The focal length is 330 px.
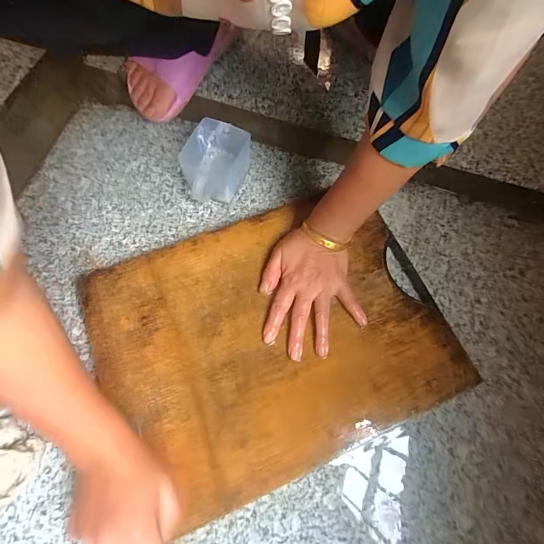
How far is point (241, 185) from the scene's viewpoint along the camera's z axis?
48.1 cm

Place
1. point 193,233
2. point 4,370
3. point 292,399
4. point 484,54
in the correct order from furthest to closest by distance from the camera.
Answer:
point 193,233
point 292,399
point 4,370
point 484,54

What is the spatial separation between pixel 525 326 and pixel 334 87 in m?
0.41

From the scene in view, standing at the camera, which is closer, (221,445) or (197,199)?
(221,445)

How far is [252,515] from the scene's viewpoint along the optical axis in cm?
34.9

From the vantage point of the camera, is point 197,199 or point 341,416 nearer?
point 341,416

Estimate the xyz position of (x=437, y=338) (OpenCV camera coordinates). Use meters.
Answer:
(0.196, 0.079, 0.401)

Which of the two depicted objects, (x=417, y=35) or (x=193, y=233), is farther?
(x=193, y=233)

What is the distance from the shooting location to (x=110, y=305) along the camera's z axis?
39.8cm

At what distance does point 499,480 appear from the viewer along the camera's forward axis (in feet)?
1.21

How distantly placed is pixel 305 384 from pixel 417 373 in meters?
0.13

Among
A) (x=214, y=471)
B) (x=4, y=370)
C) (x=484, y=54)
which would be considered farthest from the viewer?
(x=214, y=471)

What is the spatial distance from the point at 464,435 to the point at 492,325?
0.456 ft

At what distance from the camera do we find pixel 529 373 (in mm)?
412

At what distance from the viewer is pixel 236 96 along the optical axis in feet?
1.56

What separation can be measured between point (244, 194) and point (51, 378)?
0.32 metres

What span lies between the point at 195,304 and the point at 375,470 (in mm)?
273

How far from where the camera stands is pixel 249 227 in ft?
1.45

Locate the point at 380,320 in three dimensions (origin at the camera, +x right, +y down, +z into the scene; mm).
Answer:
(130, 58, 405)

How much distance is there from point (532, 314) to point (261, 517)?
15.75 inches

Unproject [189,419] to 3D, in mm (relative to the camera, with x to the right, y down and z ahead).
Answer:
(-90, 158, 358)

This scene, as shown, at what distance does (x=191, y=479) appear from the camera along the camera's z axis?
33.7cm

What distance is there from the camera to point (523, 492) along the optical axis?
36.5 cm
